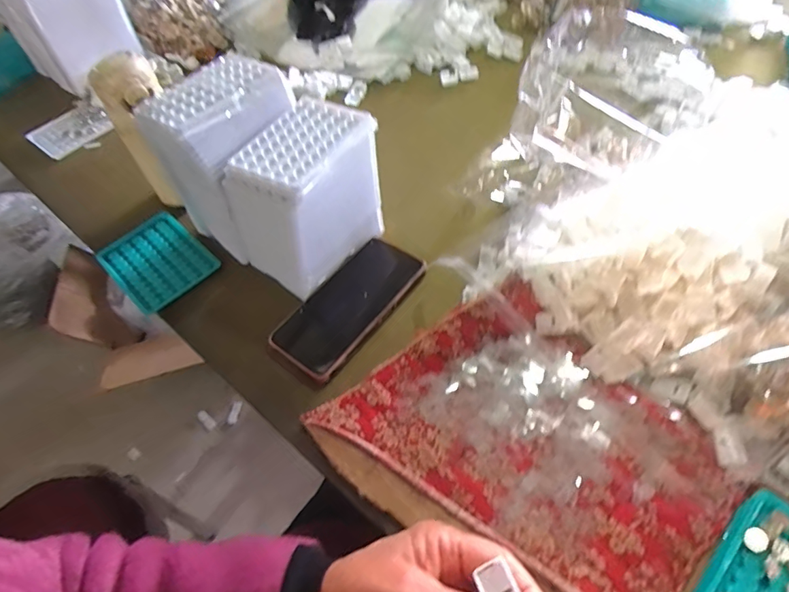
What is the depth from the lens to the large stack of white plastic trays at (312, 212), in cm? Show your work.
Edges: (242, 241), (377, 124)
True span parallel to the image plane: about 18.2 cm
Span in pixels = sqrt((377 - 242)^2 + (241 - 124)^2) = 179 px
Focal length: about 480 px
Distance = focal length * true span / span in pixels = 480 * 18.2 / 179 = 48.8 cm
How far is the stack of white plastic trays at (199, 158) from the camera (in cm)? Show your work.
Edges: (152, 97), (248, 262)
True span parallel to the image plane: about 20.4 cm
Span in pixels = sqrt((248 - 152)^2 + (262 - 97)^2) = 191 px
Distance = focal length * true span / span in pixels = 480 * 20.4 / 191 = 51.3 cm
